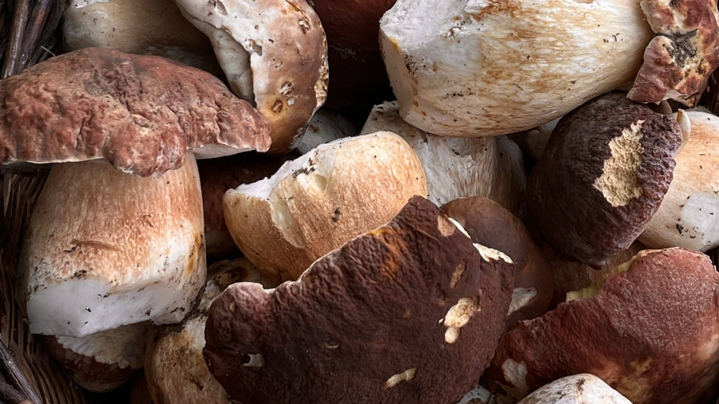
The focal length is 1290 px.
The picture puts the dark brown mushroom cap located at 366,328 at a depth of 464 millimetres.
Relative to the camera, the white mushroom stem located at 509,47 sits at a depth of 527 millimetres.
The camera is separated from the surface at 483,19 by 527 millimetres.
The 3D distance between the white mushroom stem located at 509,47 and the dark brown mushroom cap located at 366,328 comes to 131 millimetres.
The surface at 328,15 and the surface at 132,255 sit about 142 millimetres from each other.
